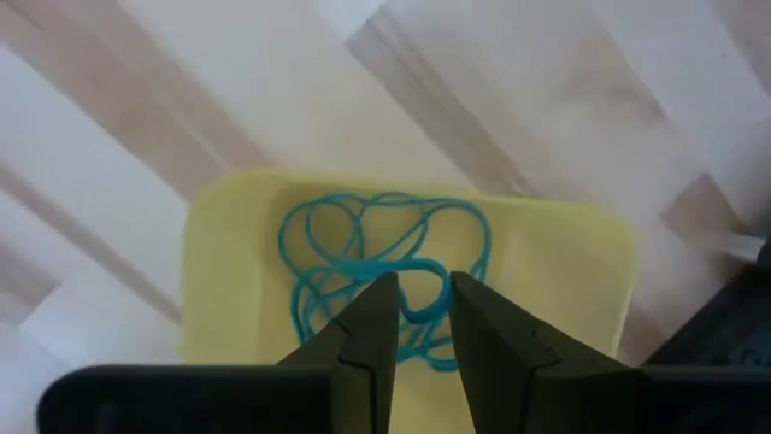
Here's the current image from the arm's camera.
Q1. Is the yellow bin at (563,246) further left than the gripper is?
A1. No.

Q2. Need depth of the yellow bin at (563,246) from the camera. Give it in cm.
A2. 18.5

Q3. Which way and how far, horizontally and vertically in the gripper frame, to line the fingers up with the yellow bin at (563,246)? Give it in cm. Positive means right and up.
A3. 7.3, -2.1

